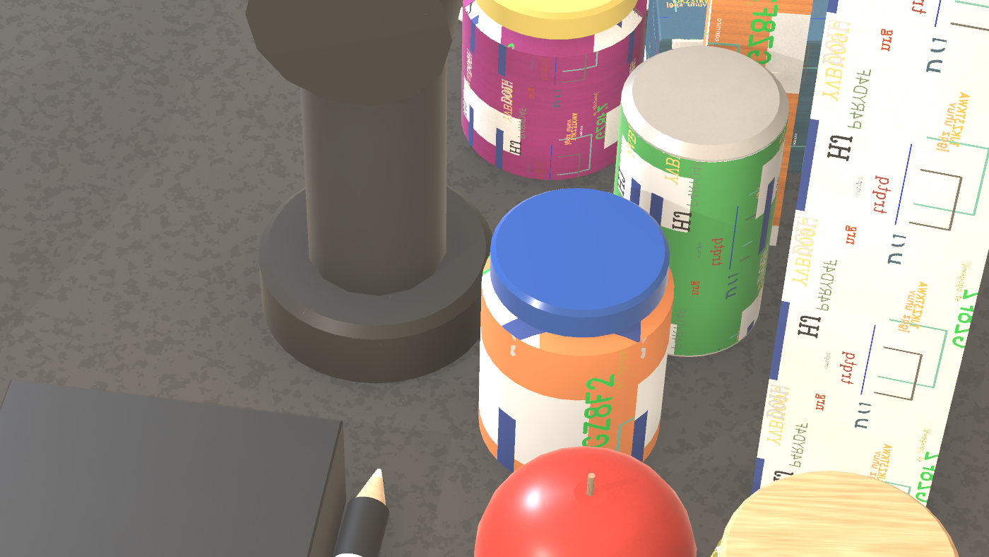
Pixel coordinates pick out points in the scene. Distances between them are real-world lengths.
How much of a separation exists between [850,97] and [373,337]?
0.27m

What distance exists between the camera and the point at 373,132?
36.09 inches

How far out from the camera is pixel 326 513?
35.51 inches

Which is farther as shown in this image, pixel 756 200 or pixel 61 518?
pixel 756 200

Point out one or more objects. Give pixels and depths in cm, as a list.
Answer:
- can (706, 182): 93.1 cm

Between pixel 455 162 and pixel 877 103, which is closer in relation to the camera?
pixel 877 103

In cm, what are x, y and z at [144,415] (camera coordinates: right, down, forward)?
(-13.4, 5.2, 91.7)

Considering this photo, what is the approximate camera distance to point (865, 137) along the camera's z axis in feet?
2.59

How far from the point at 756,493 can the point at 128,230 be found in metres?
0.35

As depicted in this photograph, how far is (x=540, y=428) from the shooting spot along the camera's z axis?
0.93m

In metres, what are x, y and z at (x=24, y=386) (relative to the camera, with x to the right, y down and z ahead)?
(-0.181, 0.042, 0.925)

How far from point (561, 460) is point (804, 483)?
9.7cm

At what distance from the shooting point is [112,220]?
1058 mm

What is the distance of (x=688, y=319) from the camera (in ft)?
3.24

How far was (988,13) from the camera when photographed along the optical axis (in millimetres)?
741

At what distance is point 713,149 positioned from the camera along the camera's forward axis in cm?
92.2

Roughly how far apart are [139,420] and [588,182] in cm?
26.2

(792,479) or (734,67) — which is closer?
(792,479)
